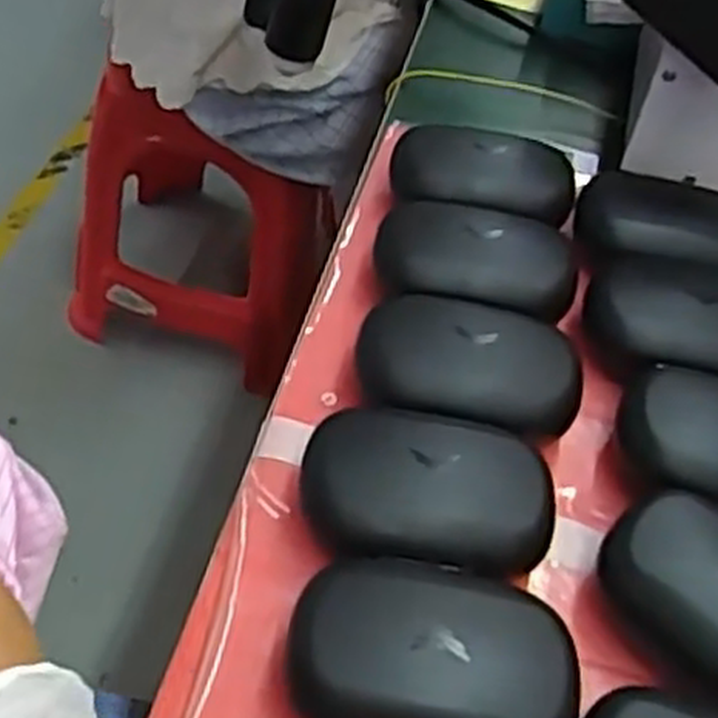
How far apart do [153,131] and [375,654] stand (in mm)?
932

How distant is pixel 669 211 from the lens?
46.4 cm

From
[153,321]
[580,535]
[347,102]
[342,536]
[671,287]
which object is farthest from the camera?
[153,321]

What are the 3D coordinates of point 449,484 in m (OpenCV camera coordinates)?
(0.030, 0.042, 0.354)

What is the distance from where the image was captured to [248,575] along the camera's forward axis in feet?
1.185

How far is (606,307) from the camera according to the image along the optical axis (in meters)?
0.426

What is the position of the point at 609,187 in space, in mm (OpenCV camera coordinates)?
(118, -81, 476)

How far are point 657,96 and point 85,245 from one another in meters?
0.973

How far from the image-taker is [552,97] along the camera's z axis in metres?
0.574

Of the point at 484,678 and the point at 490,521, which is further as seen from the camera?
the point at 490,521

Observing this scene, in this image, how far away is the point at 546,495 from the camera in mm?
359

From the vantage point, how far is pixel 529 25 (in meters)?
0.640

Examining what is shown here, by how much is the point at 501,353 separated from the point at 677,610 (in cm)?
10.8

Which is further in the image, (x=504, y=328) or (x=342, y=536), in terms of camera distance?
(x=504, y=328)

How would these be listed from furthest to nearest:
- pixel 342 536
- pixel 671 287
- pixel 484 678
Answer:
pixel 671 287 → pixel 342 536 → pixel 484 678

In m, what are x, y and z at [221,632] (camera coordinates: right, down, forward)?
(-0.046, 0.088, 0.343)

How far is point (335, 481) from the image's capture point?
13.89 inches

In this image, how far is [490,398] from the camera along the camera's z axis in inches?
15.28

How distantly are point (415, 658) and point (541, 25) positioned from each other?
18.00 inches

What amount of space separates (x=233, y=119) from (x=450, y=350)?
2.234 ft

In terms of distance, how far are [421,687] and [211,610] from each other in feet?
0.263

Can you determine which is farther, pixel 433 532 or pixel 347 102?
pixel 347 102

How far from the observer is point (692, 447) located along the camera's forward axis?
38.2 cm
